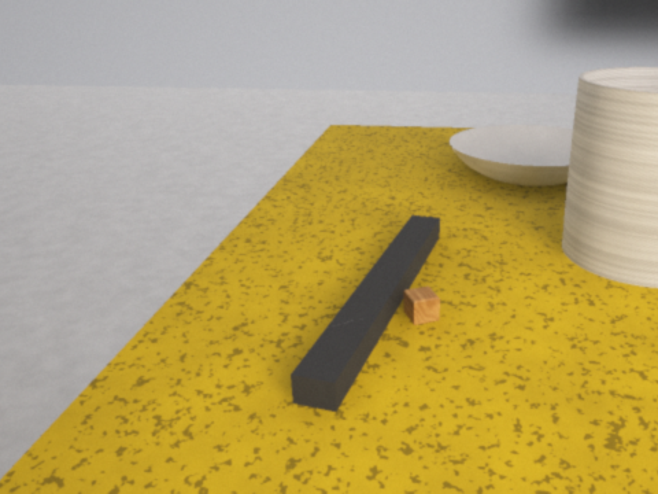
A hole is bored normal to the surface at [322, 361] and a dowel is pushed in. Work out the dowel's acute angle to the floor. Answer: ~90 deg
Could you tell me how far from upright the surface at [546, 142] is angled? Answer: ~47 deg
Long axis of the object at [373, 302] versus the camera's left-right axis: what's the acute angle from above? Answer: ~68 deg
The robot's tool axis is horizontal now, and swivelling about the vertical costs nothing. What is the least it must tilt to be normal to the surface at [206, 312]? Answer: ~90 deg
